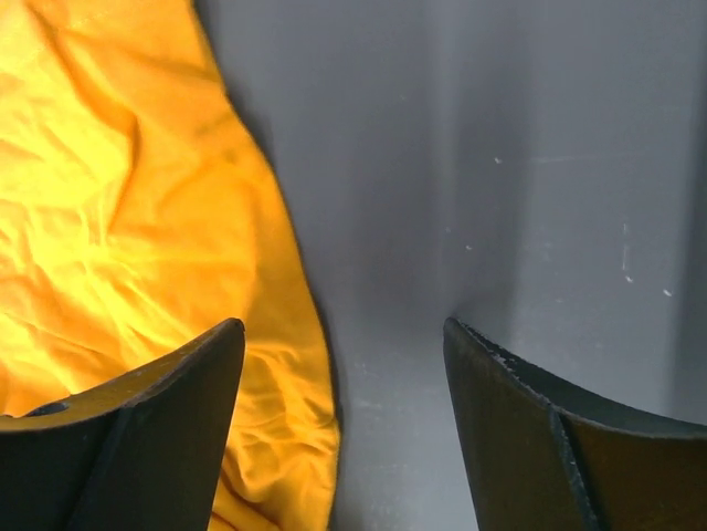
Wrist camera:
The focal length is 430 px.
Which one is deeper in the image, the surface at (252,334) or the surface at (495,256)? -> surface at (252,334)
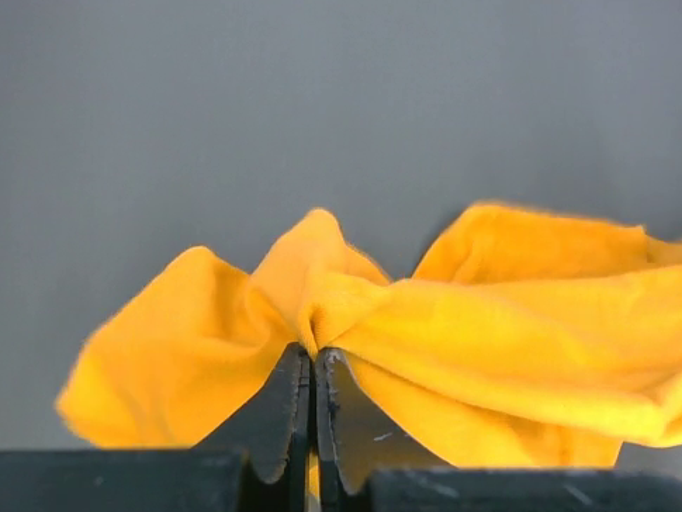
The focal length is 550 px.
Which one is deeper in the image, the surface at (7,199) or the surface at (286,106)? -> surface at (286,106)
